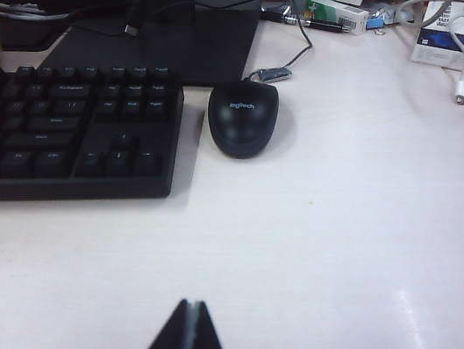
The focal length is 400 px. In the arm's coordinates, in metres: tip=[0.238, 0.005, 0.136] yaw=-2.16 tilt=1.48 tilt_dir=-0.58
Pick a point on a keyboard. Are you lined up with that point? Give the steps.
Keyboard: pixel (52, 132)
Spot straight below the gripper: below the image
Error right in the image ≈ -0.130 m
Error up in the image ≈ 0.197 m
Image right, in the arm's axes = (cos(yaw), sin(yaw)) = (cos(-2.16), sin(-2.16)) = (-0.556, -0.831)
Image up, in the arm's axes = (-sin(yaw), cos(yaw)) = (0.831, -0.556)
Move = error right · image right + error up · image up = -0.130 · (-0.556, -0.831) + 0.197 · (0.831, -0.556) = (0.236, -0.002) m
Goal = tip + move = (0.238, 0.005) + (0.236, -0.002) = (0.474, 0.003) m
Length of the move = √(0.236² + (-0.002)²) = 0.236 m
Lined up (within 0.02 m)? 0.236 ≥ 0.02, so no
